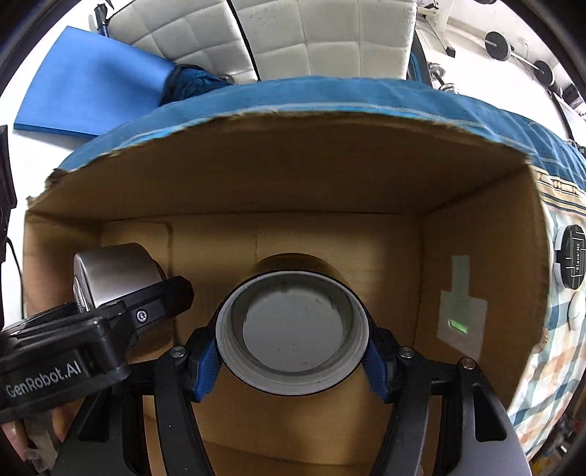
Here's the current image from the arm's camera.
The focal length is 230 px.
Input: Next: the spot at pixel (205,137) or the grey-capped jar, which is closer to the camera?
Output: spot at pixel (205,137)
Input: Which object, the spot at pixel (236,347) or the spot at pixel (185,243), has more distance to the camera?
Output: spot at pixel (185,243)
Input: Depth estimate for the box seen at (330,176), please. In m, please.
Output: 0.094
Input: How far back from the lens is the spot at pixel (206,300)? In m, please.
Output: 0.167
